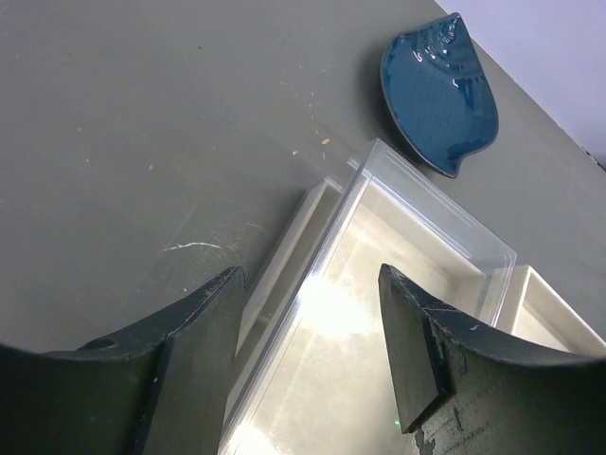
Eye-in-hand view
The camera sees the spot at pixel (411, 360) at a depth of 10.1 cm.
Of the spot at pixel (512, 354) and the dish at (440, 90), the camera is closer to the spot at pixel (512, 354).
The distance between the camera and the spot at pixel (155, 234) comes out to 26.0 cm.
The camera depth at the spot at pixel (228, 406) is 20.0 cm.
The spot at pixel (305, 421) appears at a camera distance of 23.2 cm.
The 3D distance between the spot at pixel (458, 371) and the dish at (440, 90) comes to 41.0 cm.
